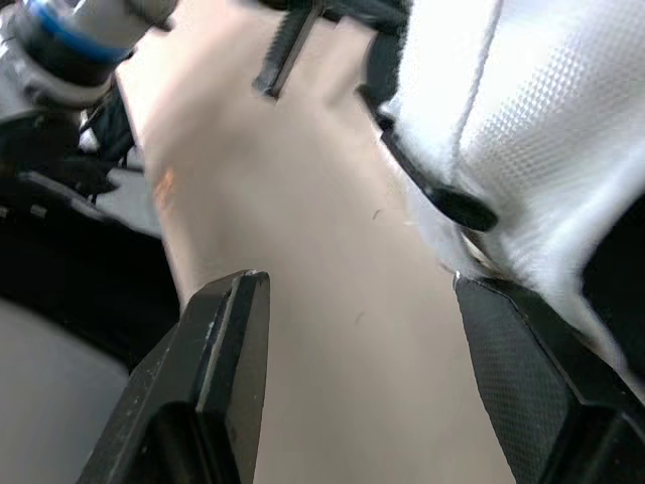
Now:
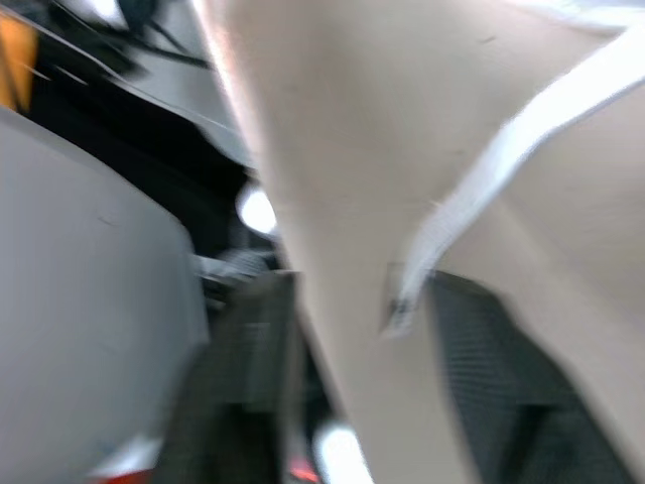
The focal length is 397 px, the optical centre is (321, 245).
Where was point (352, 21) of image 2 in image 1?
[252, 201]
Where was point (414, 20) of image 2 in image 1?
[298, 206]
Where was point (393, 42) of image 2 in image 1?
[283, 225]
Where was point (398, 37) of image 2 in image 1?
[287, 220]
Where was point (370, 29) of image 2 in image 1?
[266, 210]
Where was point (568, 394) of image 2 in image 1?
on the gripper
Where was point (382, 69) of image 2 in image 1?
[276, 248]
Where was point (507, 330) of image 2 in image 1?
on the gripper
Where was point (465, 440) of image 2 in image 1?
on the gripper
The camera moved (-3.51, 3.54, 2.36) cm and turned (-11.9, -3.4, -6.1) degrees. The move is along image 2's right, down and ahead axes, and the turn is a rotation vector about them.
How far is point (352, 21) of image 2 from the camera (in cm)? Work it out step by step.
Same point in image 1: (252, 201)
Lens distortion: small
Corrected for the turn = (252, 201) rotated by (11.9, 3.4, 6.1) degrees = (283, 109)
Parallax in y = 109 - 21 = 88 px
Pixels from centre = 109 - 245 = -136 px
Depth = (focal length · move down - pixels from centre · move ahead) / parallax = (397 · 3.54 - (-136) · 2.36) / 88 = (1405.38 - (-320.96)) / 88 = 1726.34 / 88 = 19.6 cm
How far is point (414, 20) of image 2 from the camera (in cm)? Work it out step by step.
Same point in image 1: (298, 206)
Lens distortion: small
Corrected for the turn = (298, 206) rotated by (11.9, 3.4, 6.1) degrees = (330, 119)
Parallax in y = 119 - 20 = 99 px
Pixels from centre = 119 - 245 = -126 px
Depth = (focal length · move down - pixels from centre · move ahead) / parallax = (397 · 3.54 - (-126) · 2.36) / 99 = (1405.38 - (-297.36)) / 99 = 1702.74 / 99 = 17.2 cm
